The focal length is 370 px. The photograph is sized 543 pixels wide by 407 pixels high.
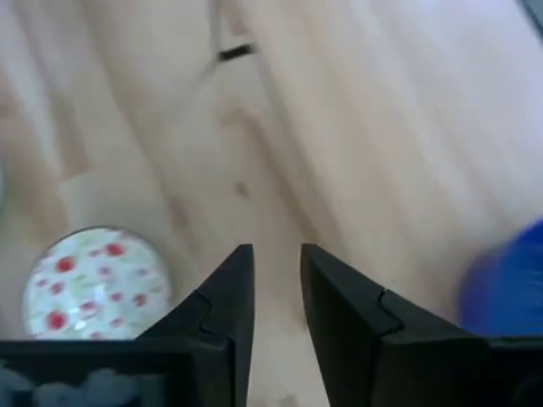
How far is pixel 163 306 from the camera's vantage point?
317 millimetres

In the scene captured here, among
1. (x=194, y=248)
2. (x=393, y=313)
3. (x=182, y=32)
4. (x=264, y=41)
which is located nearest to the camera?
(x=393, y=313)

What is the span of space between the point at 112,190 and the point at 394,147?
0.272 meters

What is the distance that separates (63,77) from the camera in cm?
38.5

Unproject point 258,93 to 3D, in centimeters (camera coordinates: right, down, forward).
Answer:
(-1.5, -12.1, 40.4)

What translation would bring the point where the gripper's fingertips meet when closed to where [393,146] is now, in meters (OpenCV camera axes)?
(0.076, -0.056, 0.137)

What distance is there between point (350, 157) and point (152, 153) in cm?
22.4

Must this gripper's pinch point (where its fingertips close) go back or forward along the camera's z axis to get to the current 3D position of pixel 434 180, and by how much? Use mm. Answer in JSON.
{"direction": "forward", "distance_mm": 135}

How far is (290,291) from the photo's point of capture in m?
0.365

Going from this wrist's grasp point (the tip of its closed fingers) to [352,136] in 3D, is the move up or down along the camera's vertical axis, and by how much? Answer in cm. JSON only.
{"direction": "up", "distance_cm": 6.3}

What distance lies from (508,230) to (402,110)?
103 millimetres

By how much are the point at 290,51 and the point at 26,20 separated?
335 mm

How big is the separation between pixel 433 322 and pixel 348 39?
0.786ft

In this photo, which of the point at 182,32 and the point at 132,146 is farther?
the point at 182,32

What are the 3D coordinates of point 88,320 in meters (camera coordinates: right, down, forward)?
(-0.168, 0.108, 0.327)

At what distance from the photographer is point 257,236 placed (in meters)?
0.373

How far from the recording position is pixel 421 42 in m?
0.265

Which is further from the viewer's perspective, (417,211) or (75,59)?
(75,59)

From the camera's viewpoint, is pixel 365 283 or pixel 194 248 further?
pixel 194 248

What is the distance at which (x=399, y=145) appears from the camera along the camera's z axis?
24.7 centimetres

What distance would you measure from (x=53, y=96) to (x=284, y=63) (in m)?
0.275

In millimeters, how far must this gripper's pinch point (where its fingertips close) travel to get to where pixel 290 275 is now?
265

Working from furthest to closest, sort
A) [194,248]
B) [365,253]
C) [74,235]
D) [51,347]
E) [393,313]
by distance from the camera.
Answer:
[194,248]
[74,235]
[365,253]
[393,313]
[51,347]

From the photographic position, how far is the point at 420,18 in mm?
269

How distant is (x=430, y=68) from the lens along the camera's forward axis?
261 mm

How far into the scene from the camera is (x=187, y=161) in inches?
14.99

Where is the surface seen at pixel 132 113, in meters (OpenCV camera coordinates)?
(-0.149, -0.096, 0.385)
